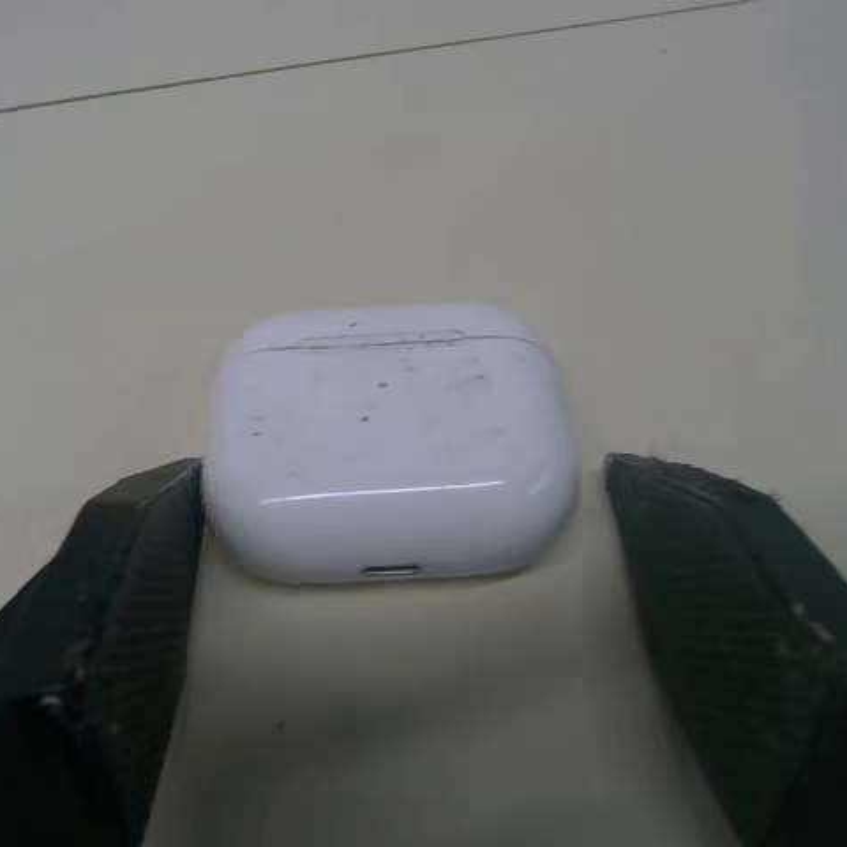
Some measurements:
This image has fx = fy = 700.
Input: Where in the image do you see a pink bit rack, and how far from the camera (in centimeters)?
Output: Pink bit rack not found.
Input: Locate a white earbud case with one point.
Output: x=392, y=463
